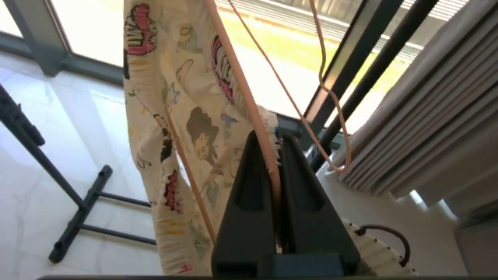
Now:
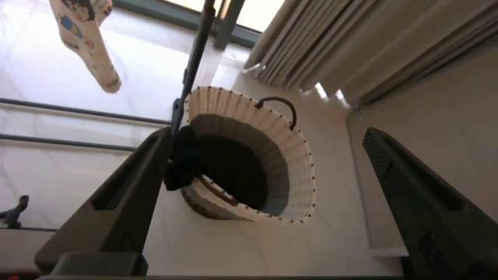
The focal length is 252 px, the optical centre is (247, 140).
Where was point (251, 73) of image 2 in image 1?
[335, 176]
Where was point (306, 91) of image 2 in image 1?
[399, 198]
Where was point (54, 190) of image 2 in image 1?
out of view
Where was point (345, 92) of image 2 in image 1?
[450, 203]
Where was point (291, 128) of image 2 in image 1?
[402, 264]
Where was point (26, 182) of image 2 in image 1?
out of view
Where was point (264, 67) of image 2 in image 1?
[351, 171]
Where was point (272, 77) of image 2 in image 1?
[360, 182]
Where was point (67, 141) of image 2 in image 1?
[155, 240]
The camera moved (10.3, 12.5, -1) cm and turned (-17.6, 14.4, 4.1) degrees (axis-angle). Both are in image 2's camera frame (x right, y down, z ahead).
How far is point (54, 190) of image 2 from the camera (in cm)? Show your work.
Match in image 1: out of view, so can't triangulate
Depth ~ 90.1 cm
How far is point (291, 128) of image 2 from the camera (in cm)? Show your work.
Match in image 1: (402, 264)
Lens distortion: small
Corrected for the turn = (402, 264) rotated by (17.6, -14.4, -4.1) degrees = (320, 163)
Shift in y = 163 - 128 = 35 px
Pixels from centre = 163 - 140 = 23 px
Depth = (focal length * move down - pixels from centre * move ahead) / shift = (252 * 12.5 - 23 * (-1)) / 35 = (3150 - (-23)) / 35 = 3173 / 35 = 90.7 cm
